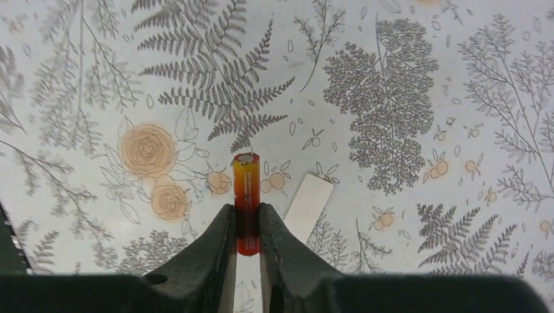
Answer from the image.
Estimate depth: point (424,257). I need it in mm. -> Close to 304 millimetres.
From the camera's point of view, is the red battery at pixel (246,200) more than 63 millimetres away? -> Yes.
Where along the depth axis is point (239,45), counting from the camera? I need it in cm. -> I'd say 26.0 centimetres.
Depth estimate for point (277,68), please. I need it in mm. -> About 266 millimetres from the camera.
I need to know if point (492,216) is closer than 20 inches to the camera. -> Yes.
